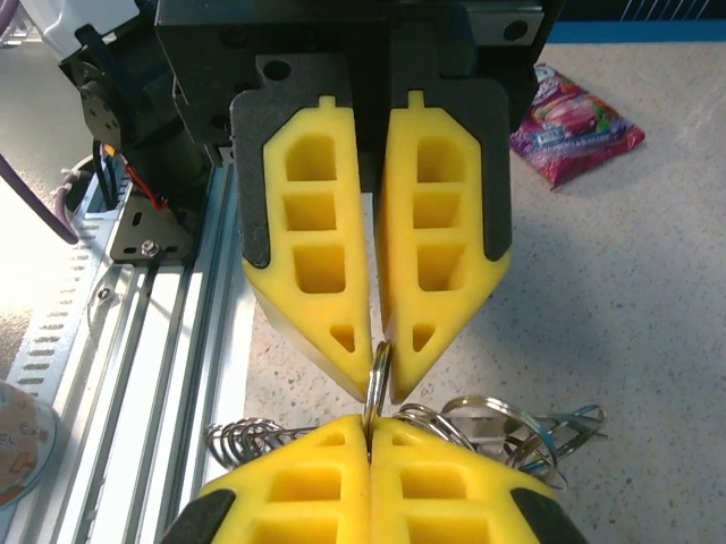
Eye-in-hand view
Out of the keys at [511, 427] and point [272, 50], which one is the farther away?
A) the keys at [511, 427]
B) point [272, 50]
A)
Which one is less deep in the scene, point [62, 384] or point [648, 61]?
A) point [648, 61]
B) point [62, 384]
B)
For this image, determine the depth of point [463, 137].
A) 17.2 cm
B) 53.3 cm
C) 9.8 cm
D) 30.3 cm
C)
Say the depth of point [172, 332].
A) 34.1 cm
B) 15.6 cm
C) 7.2 cm
D) 74.2 cm
A)
Calculate the distance from point [62, 384] to the keys at [511, 427].
A) 50.7 cm
B) 31.6 cm
B)
Distance of point [463, 137] relative to point [231, 345]?
A) 3.8 cm
B) 14.5 cm
C) 28.3 cm
D) 7.4 cm
C)
